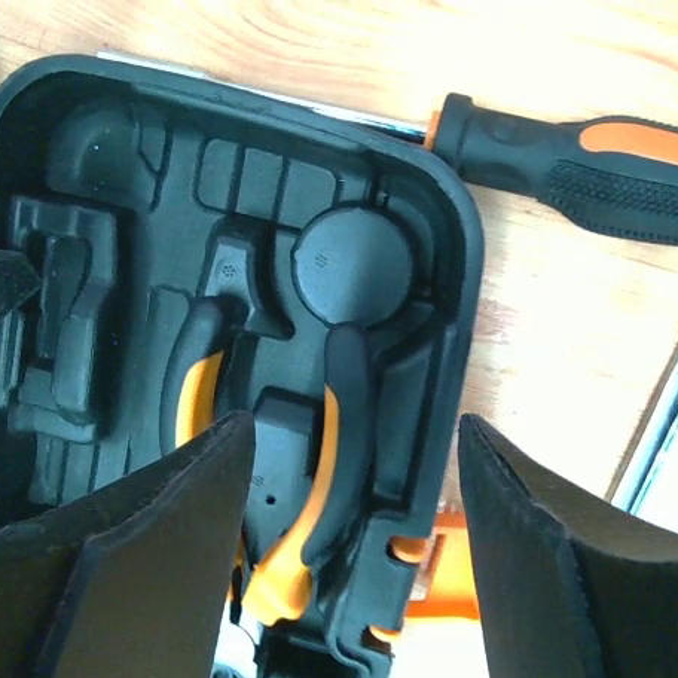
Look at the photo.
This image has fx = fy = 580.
Operator: Say how far the tool tip is from the pliers seen at (311, 506). Give it in mm.
Robot: 32
Operator: How far away does the tool case seen at (461, 298) sit from the point where this was shot (mm)?
Robot: 154
Operator: How far does the TCP still need to travel forward to reach the level of the orange-and-black screwdriver seen at (623, 170) (mm)?
Robot: 49
Operator: Looking at the gripper, is the tool case seen at (461, 298) off to its left or its right?
Robot: right
Operator: Estimate the left/right move needed to align the gripper with the orange-and-black screwdriver seen at (623, 170). Give it in mm. Use signs: + is right.
Robot: 69
